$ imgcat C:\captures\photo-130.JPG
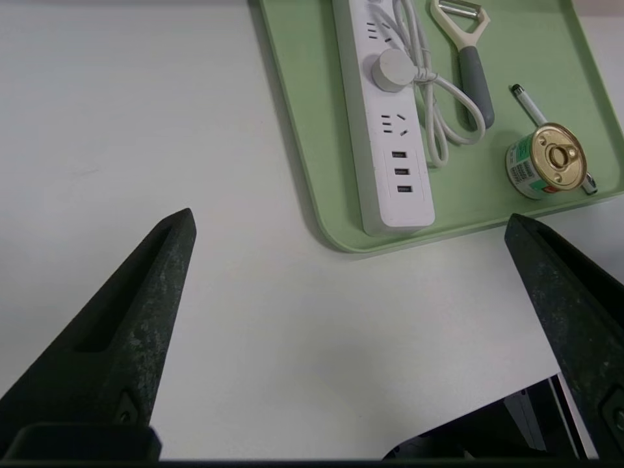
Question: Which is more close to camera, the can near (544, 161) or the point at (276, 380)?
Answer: point at (276, 380)

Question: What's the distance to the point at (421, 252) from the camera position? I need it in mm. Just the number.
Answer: 349

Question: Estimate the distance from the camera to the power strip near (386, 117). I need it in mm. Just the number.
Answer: 327

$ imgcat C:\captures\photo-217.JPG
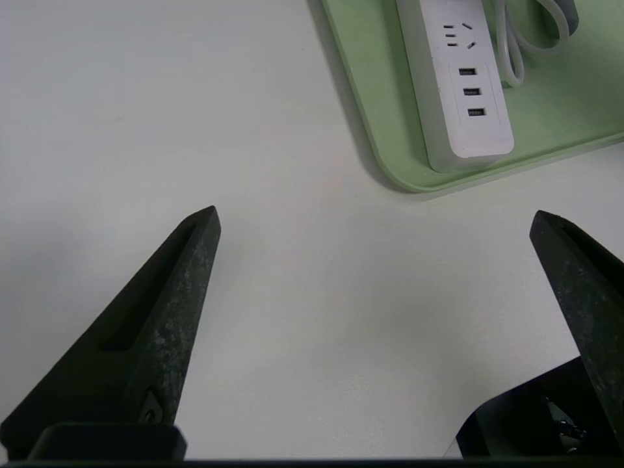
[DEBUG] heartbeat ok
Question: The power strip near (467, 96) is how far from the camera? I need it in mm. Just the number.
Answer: 261

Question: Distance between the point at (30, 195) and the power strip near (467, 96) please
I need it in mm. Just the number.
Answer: 261

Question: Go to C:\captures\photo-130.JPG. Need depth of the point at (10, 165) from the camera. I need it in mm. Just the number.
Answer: 263

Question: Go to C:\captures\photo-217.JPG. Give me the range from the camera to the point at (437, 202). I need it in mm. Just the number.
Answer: 282

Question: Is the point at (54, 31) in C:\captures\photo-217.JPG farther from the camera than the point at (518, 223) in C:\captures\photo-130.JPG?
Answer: yes

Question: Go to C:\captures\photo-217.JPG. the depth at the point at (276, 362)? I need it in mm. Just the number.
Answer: 245

